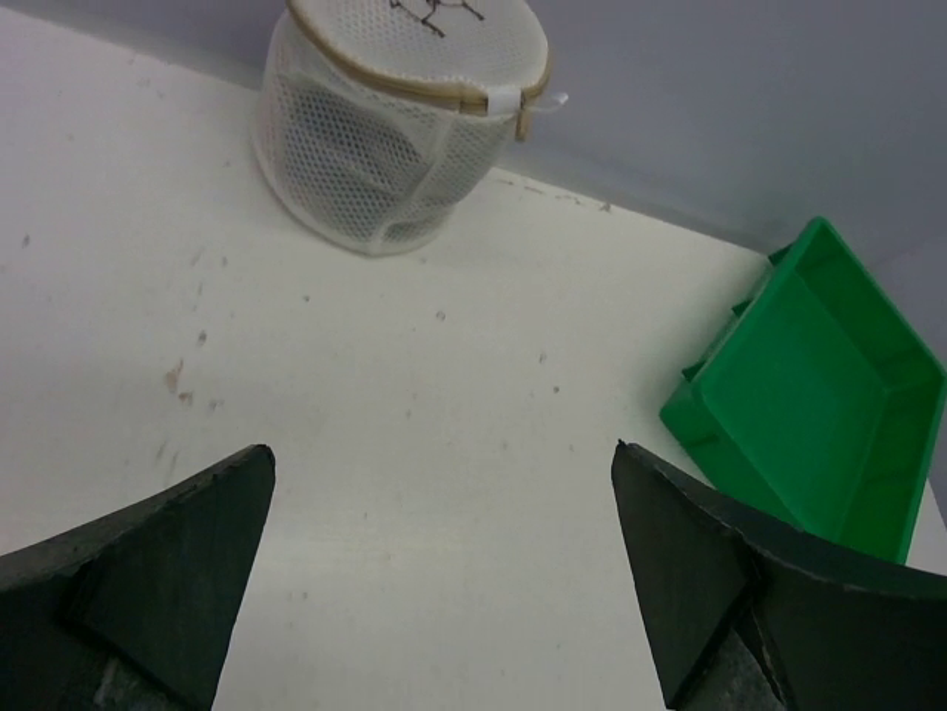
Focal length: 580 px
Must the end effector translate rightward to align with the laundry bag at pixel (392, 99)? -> no
